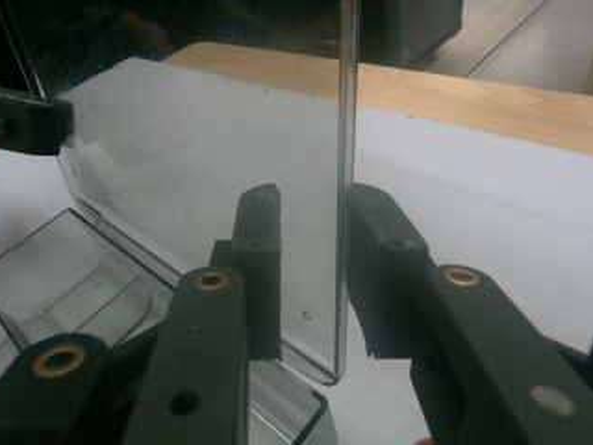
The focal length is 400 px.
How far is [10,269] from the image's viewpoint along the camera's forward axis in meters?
0.204

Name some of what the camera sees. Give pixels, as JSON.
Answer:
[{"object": "lid", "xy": [197, 167]}]

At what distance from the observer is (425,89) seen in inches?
14.12

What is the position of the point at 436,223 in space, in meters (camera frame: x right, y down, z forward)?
(0.075, 0.001, 0.220)

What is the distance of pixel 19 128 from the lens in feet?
0.586

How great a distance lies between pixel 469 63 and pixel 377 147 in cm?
165.5

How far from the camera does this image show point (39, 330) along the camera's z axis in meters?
0.217

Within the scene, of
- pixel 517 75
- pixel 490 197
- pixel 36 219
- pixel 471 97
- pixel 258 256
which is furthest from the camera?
pixel 517 75

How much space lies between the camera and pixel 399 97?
359mm

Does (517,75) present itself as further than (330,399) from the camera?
Yes

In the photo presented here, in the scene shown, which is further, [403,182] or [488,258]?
[403,182]

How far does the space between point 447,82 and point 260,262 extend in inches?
13.51

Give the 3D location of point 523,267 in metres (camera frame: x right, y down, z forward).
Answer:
(0.106, 0.021, 0.191)

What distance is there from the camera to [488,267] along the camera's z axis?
0.636 ft

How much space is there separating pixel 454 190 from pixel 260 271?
188 millimetres

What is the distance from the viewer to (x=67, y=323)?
21.7 cm

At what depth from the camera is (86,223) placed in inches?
8.14
